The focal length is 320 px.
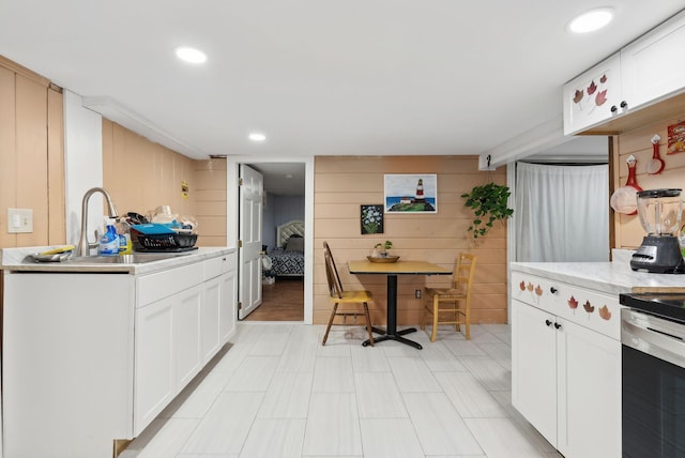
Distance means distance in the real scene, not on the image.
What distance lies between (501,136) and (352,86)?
6.22ft

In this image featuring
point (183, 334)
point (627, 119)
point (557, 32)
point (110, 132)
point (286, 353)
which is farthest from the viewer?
point (286, 353)

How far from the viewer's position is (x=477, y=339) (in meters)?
3.46

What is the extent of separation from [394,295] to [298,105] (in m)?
2.10

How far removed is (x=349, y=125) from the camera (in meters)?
2.85

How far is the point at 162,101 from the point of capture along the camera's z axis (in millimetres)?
2324

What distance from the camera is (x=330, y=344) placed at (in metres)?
3.33

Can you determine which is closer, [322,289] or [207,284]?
[207,284]

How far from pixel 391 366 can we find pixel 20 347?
2450 millimetres

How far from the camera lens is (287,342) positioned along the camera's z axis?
11.0 ft

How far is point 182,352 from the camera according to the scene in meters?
2.15

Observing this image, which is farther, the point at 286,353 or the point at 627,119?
the point at 286,353

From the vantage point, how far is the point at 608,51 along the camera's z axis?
166 centimetres

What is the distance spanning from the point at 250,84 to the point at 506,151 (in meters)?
2.68

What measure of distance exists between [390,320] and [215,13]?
2.98m

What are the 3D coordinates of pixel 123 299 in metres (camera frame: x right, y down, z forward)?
(-1.13, 0.36, 1.64)

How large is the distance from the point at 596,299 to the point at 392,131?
7.04 ft

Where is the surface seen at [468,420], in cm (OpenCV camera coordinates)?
(79, 120, 201)

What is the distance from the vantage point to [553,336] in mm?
1611

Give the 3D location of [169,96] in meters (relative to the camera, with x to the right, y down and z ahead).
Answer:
(-1.22, -0.93, 2.25)

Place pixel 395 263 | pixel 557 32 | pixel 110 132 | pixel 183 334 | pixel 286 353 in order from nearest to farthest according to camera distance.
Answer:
pixel 557 32 < pixel 183 334 < pixel 110 132 < pixel 286 353 < pixel 395 263

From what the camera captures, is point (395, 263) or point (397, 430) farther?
point (395, 263)

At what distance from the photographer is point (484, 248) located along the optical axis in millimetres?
4020
